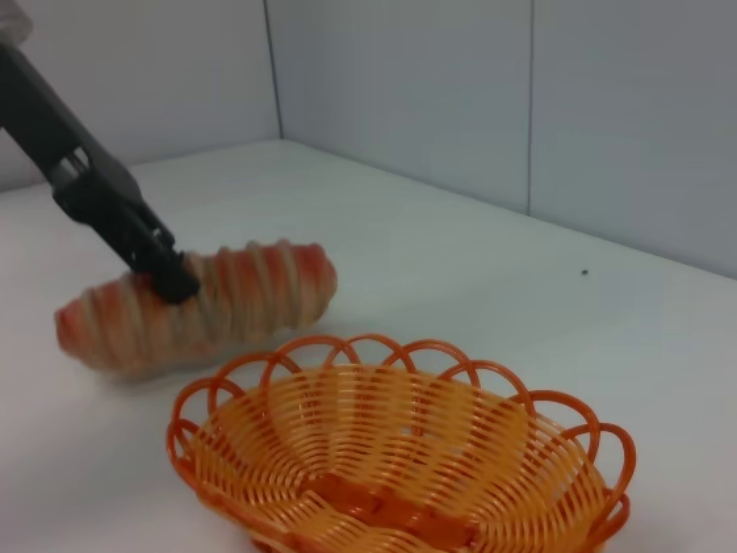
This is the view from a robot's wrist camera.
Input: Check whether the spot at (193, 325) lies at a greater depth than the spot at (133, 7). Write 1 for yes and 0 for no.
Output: 0
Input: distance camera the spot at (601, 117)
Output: 56.0 centimeters.
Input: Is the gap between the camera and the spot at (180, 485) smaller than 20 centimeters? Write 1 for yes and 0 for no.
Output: 0
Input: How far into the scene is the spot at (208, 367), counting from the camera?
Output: 44.6 centimeters.
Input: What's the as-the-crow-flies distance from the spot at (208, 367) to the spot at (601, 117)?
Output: 32.2 centimeters.
